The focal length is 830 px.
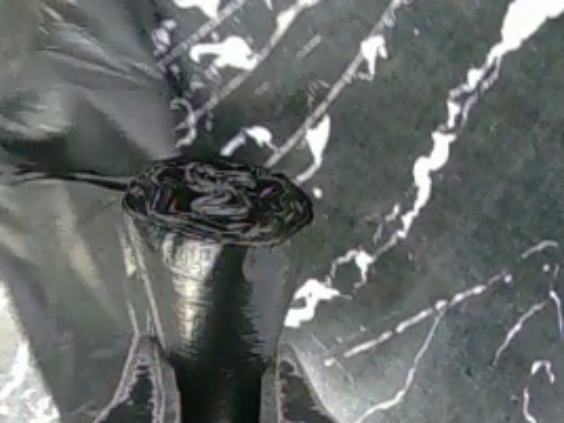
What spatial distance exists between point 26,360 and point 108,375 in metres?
0.033

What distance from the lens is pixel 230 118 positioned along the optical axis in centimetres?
29.2

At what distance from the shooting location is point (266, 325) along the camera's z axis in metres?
0.118

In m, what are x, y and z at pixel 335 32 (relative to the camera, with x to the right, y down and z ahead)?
(0.018, -0.060, 0.285)

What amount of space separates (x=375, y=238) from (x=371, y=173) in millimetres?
23

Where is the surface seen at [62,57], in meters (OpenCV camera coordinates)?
(-0.080, -0.056, 0.298)

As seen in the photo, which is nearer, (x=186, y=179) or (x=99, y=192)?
(x=186, y=179)

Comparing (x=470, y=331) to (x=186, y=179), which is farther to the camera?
(x=470, y=331)

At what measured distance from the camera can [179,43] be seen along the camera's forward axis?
0.959 feet

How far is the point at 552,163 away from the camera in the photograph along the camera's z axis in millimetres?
280

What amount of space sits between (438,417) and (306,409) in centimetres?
19.8

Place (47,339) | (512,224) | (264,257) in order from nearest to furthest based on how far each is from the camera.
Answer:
(264,257) → (512,224) → (47,339)

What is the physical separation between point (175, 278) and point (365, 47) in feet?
0.611

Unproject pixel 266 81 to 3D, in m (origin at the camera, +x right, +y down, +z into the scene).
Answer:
(-0.006, -0.045, 0.290)

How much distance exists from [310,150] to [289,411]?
0.189 meters

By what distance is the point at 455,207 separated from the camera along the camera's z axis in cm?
28.5

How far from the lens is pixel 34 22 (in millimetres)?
298

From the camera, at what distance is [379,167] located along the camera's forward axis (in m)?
0.288

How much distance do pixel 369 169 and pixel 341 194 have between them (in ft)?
0.042

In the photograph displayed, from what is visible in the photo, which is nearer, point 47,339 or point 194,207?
point 194,207

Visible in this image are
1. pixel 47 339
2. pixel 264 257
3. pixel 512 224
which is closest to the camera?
pixel 264 257

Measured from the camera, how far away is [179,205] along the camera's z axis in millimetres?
119

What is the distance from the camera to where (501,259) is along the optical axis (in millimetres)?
285
